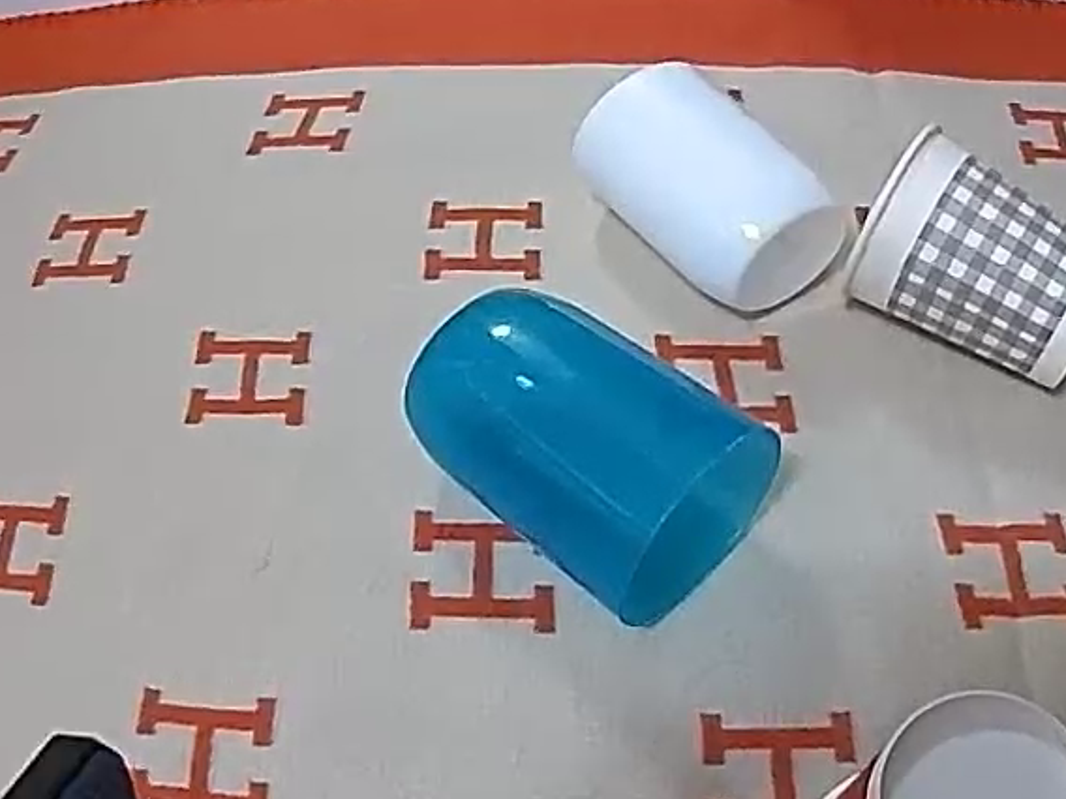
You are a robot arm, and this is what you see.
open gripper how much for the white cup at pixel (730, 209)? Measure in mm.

58 mm.

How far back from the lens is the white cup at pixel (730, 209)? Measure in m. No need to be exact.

0.39 m.

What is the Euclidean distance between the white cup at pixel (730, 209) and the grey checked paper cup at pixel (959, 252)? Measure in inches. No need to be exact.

3 in.

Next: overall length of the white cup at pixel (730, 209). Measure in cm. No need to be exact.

10 cm.

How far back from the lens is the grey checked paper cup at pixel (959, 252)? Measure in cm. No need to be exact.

36 cm.

